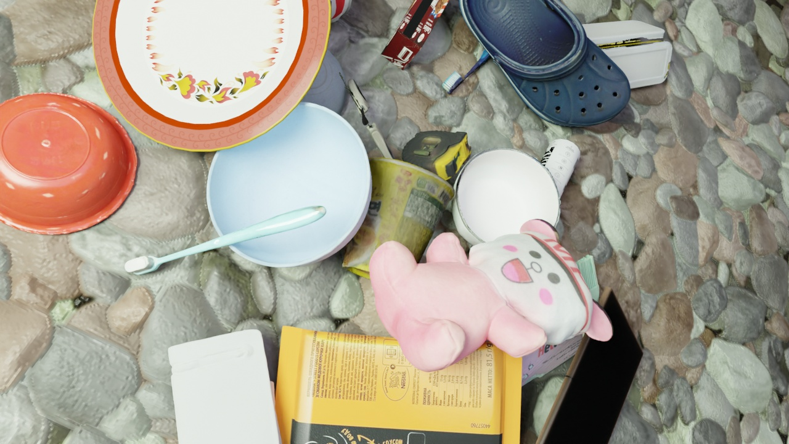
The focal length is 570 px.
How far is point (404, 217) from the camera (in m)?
0.508
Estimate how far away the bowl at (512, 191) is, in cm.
61.7
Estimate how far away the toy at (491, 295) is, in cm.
50.5
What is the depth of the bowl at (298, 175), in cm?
52.2
